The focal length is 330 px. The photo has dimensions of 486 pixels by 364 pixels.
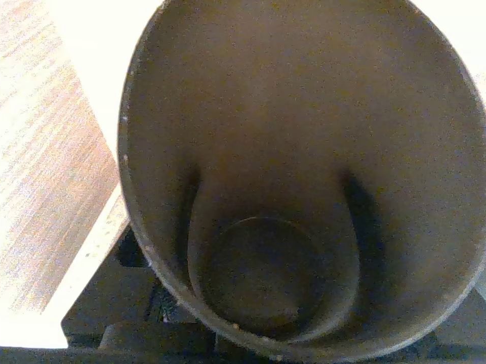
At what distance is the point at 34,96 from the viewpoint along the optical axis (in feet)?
0.47

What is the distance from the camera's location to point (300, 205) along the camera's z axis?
0.11 metres

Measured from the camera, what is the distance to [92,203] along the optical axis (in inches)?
7.82

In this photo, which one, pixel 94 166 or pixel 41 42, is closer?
pixel 41 42

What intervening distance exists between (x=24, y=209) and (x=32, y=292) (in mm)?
44

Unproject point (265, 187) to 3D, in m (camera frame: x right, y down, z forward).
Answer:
(0.007, 0.002, 0.104)

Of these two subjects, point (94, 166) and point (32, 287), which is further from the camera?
point (94, 166)

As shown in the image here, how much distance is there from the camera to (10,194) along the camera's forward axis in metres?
0.14

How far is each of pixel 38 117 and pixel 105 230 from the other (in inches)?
3.22

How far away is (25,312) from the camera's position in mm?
156

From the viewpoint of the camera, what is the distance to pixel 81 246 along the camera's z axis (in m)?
0.19

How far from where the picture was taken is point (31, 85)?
14.2 centimetres

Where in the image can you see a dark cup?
(304, 151)

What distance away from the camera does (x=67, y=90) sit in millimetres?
164

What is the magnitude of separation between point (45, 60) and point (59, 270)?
0.355ft

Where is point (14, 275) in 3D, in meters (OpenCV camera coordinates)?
(-0.104, 0.043, 0.147)

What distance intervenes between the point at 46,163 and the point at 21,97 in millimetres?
33
